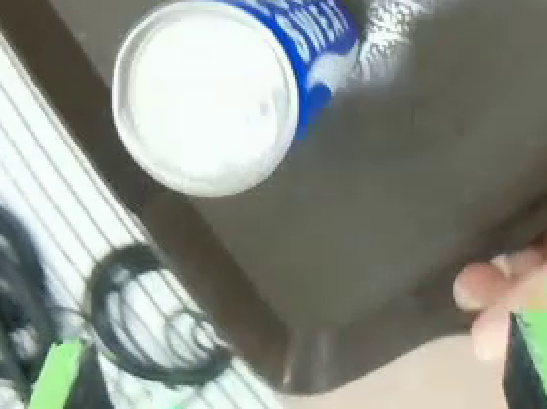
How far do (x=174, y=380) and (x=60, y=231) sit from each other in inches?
8.44

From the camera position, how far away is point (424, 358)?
0.579 m

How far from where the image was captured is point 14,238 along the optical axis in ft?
2.626

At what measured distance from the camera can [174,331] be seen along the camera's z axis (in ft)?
2.606

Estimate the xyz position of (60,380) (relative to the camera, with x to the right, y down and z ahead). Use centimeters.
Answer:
(-3.8, 3.2, 12.2)

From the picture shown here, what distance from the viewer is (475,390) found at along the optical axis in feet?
1.894

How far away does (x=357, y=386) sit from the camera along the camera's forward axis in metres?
0.602

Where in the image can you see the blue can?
[223,85]

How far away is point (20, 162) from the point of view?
78.2 cm

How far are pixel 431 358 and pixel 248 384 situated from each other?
0.282m

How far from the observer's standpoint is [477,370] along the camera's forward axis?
571 millimetres

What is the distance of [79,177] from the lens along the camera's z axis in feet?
2.517

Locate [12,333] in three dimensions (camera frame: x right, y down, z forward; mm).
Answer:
(-320, 159, 831)
